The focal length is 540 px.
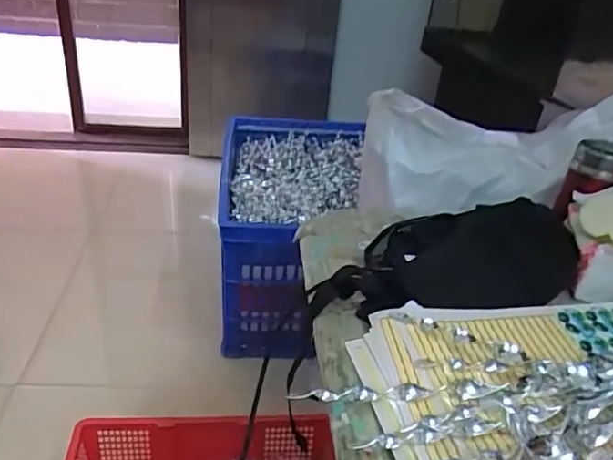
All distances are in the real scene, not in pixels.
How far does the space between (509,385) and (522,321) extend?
0.125 meters

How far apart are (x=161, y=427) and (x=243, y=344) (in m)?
0.440

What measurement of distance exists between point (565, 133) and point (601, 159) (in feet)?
0.606

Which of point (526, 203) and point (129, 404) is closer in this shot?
point (526, 203)

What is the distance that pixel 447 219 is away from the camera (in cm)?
68.5

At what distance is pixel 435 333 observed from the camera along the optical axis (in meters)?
0.556

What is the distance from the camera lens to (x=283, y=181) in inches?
63.10

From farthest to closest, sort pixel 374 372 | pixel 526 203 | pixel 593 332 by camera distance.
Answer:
pixel 526 203 → pixel 593 332 → pixel 374 372

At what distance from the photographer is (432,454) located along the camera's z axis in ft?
1.438

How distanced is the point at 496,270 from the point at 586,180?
23.6 cm

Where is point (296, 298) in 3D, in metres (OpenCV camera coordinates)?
(-0.028, 0.179, 1.391)

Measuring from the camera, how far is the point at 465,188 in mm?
901

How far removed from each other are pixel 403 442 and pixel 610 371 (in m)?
0.234

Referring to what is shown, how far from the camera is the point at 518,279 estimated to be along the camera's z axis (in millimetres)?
649

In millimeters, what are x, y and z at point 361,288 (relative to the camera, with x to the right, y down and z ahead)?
(60, 66, 602)

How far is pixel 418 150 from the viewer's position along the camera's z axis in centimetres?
87.9

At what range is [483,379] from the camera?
20.75 inches

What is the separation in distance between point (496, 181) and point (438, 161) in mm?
101

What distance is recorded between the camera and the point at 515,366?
520 mm

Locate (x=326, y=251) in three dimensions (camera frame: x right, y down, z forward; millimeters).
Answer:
(25, 30, 712)

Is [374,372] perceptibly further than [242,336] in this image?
No

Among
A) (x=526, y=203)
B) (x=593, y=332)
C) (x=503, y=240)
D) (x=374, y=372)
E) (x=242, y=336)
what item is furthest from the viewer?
(x=242, y=336)

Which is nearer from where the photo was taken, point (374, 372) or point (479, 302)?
point (374, 372)
